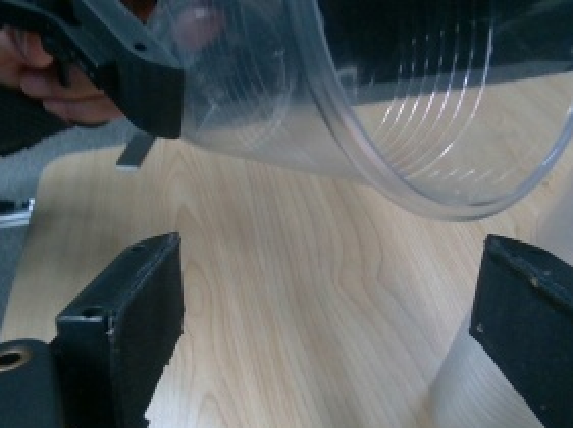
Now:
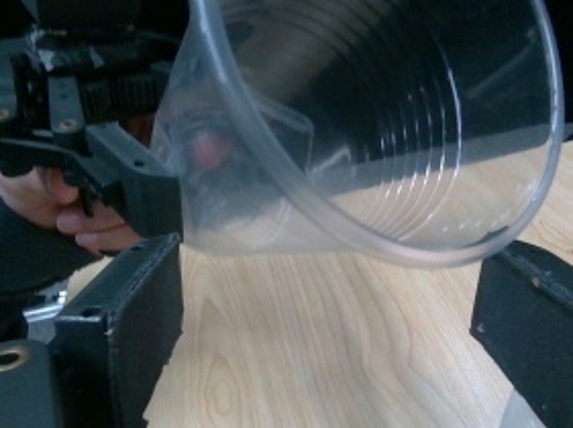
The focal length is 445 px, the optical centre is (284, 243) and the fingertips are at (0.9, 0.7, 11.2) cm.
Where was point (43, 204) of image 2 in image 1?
[6, 62]
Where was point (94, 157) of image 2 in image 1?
[83, 28]
